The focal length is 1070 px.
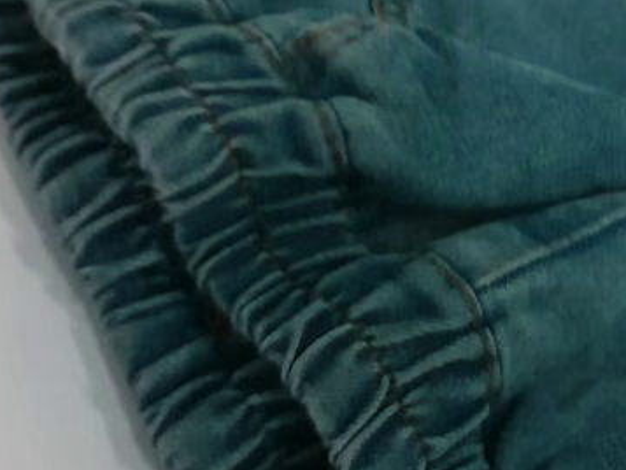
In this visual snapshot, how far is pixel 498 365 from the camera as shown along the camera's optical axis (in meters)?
0.216

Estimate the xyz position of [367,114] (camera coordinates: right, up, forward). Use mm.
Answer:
(12, 26, 235)

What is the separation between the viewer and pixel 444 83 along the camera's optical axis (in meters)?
0.250

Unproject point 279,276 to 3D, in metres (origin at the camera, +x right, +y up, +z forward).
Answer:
(-0.007, -0.008, 0.209)

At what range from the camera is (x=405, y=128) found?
0.238 metres

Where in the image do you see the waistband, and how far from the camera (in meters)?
(256, 327), 0.204 meters

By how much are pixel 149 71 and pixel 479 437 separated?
100 mm

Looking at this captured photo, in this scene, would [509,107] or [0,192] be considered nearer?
[0,192]

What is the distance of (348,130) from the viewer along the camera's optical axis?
0.230 metres

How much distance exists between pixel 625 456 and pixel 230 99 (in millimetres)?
117

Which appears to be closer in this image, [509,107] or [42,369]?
[42,369]

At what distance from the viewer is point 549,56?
12.46 inches

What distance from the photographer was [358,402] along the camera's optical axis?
0.197 metres

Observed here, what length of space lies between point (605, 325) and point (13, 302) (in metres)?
0.132

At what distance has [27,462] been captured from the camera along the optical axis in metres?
0.188

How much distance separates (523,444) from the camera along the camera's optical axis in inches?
8.71

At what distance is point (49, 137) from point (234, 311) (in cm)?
5.6
